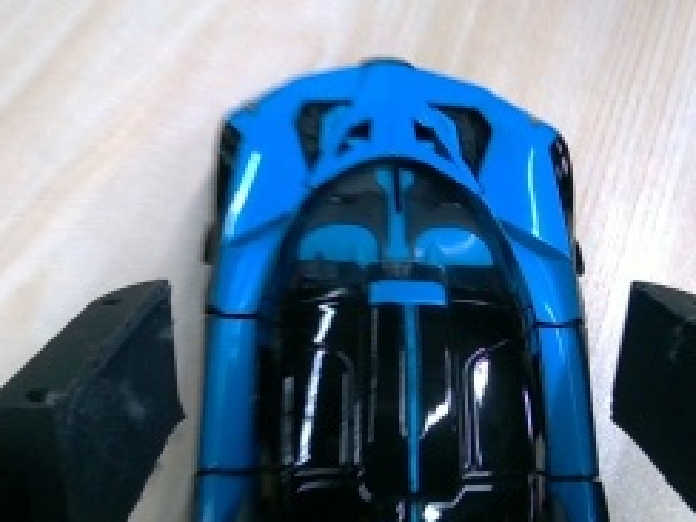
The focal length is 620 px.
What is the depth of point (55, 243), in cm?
13.3
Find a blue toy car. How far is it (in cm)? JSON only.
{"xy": [397, 492], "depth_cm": 7.2}
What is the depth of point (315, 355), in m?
0.08
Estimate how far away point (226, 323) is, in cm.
8.7
